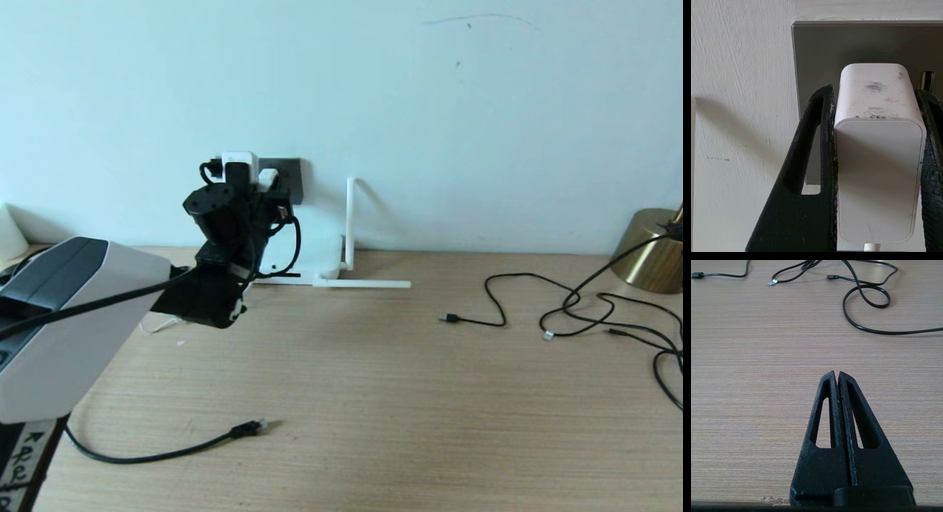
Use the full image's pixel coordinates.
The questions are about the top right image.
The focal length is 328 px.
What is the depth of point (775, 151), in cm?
17.1
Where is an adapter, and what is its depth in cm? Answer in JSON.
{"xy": [876, 148], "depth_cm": 10.5}
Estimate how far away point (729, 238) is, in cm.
19.9
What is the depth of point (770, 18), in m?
0.142
